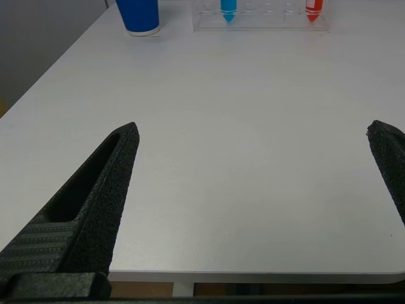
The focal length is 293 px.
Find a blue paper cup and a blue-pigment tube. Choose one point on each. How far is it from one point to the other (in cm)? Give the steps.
Blue paper cup: pixel (137, 4), depth ≈ 47.4 cm
Blue-pigment tube: pixel (228, 4), depth ≈ 51.0 cm
Gap across the image ≈ 15.0 cm
Depth gap = 51.0 − 47.4 = 3.6 cm
Straight-line distance = √(gap across the image² + depth gap²) = √(15.0² + 3.6²) = 15.4 cm
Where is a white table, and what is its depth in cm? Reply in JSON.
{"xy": [237, 159], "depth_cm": 29.1}
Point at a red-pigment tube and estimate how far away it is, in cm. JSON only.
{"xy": [314, 4], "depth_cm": 50.0}
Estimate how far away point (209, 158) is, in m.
0.29
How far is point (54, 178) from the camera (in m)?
0.28
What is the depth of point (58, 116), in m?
0.34
